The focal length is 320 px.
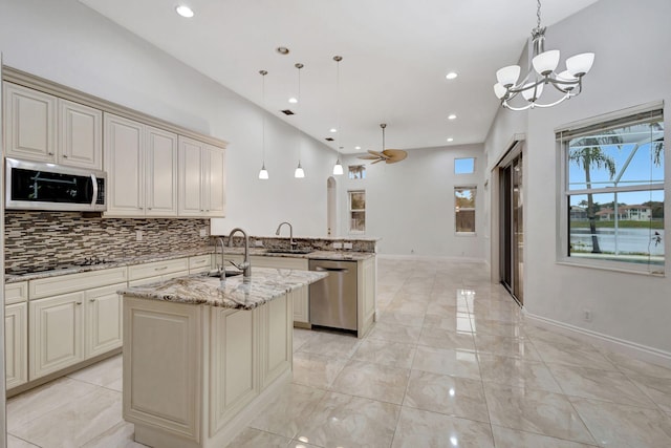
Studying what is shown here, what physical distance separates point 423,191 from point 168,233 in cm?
741

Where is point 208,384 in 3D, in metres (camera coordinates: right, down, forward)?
(-0.68, 0.86, 1.71)

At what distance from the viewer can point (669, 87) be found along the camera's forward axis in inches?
106

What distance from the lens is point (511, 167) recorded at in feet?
18.2

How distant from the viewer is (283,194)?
22.7 ft

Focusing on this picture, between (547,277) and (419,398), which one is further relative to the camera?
(547,277)

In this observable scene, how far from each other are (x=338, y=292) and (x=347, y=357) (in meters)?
0.74

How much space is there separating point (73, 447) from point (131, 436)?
29cm

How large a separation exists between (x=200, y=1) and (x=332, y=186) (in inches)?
288

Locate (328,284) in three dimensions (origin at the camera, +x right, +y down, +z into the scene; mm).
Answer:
(-76, 680, 3586)

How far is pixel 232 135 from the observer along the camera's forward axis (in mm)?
5223

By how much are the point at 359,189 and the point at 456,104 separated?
483 centimetres

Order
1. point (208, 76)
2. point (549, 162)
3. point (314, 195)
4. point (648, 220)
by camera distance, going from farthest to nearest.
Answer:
point (314, 195) → point (208, 76) → point (549, 162) → point (648, 220)

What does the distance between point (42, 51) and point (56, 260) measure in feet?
6.15

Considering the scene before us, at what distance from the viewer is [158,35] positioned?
369 centimetres

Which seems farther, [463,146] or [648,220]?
[463,146]

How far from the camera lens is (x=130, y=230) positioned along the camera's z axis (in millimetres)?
3621

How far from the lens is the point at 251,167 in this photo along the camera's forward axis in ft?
18.7

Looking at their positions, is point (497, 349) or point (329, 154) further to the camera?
point (329, 154)

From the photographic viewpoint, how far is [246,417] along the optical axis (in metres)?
2.01

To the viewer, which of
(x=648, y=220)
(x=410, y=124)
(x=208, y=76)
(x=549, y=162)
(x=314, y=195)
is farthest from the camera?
(x=314, y=195)

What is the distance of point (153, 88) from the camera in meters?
3.91

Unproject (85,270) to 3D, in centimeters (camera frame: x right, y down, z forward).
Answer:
(-213, 39, 273)
